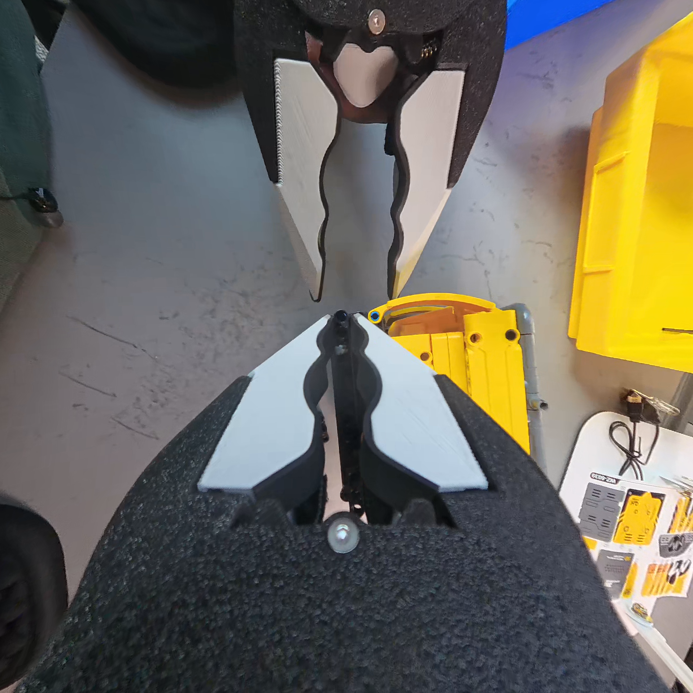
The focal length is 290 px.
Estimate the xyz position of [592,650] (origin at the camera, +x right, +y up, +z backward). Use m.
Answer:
(0.034, -0.041, -0.040)

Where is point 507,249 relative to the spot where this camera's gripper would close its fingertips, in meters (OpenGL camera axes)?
(0.137, 0.068, -0.095)

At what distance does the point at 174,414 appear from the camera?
0.691 ft

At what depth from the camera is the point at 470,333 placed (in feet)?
0.473

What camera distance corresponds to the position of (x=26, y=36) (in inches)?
6.77

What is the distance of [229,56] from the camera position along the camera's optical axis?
0.185 metres

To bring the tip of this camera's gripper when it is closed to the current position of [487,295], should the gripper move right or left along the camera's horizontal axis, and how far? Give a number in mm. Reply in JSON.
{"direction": "right", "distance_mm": 121}

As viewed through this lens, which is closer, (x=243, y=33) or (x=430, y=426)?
(x=430, y=426)

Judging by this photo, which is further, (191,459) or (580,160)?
(580,160)

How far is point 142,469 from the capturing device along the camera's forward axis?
0.687 feet

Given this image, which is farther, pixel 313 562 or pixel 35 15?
pixel 35 15

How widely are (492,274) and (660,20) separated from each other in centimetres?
26.6

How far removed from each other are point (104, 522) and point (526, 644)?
27.3 centimetres

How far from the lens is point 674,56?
0.191 metres

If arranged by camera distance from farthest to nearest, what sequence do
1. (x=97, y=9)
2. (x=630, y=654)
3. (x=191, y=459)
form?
(x=97, y=9)
(x=191, y=459)
(x=630, y=654)

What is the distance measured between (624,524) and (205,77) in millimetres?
508

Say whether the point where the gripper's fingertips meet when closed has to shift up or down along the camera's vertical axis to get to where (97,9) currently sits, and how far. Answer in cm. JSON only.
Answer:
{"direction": "up", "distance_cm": 18.0}

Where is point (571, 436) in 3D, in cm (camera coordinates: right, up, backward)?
(21.5, -8.6, -27.8)

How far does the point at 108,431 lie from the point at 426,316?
228 millimetres

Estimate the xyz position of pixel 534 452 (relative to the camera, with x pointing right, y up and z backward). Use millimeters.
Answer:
(95, -54, -147)

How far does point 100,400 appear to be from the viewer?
200 millimetres

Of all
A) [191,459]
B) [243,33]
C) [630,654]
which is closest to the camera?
[630,654]

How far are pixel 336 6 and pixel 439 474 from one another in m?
0.148

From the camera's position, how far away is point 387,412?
81 mm

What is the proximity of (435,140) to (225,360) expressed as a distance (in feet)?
0.603

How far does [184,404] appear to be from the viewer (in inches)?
8.31

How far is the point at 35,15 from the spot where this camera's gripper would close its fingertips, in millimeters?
341
